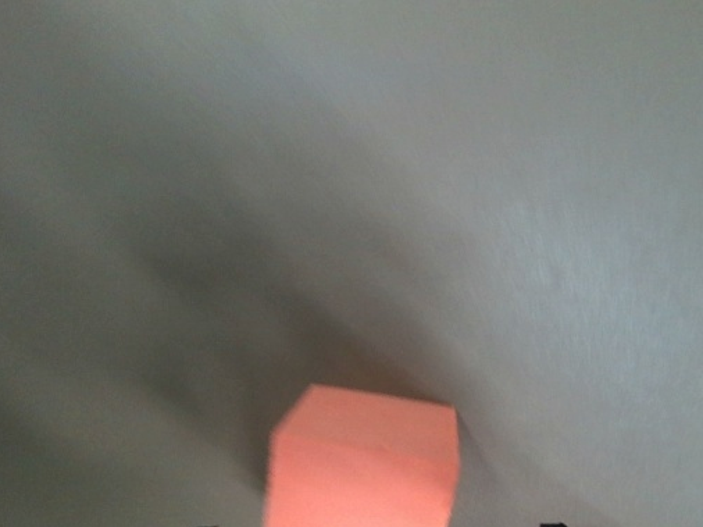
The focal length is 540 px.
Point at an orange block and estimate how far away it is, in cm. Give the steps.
Position in the image: (363, 465)
Endpoints: (268, 484), (449, 514)
Size in pixels = sqrt((449 - 268)^2 + (514 - 484)^2) = 183 px
Actual size ≈ 5.9 cm
Distance from the camera = focal length * actual size / size in pixels = 540 * 5.9 / 183 = 17.4 cm
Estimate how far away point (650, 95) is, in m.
0.202
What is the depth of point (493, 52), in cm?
20.2
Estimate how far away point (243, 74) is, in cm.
20.7
